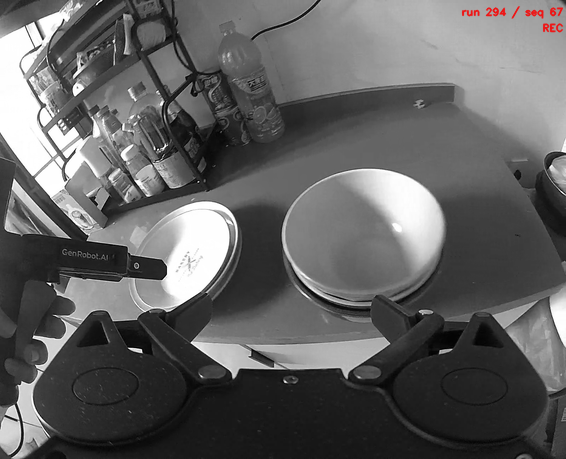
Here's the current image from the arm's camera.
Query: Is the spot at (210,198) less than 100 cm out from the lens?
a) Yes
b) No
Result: a
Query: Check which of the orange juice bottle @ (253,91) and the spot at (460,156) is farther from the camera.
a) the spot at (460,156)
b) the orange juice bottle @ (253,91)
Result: b
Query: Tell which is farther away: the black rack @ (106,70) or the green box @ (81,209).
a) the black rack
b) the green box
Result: b
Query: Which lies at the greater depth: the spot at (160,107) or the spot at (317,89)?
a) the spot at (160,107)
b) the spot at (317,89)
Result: b
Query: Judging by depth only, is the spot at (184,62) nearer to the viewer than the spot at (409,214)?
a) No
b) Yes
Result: a
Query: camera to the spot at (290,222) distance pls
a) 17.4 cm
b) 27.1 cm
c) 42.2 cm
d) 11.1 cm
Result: b
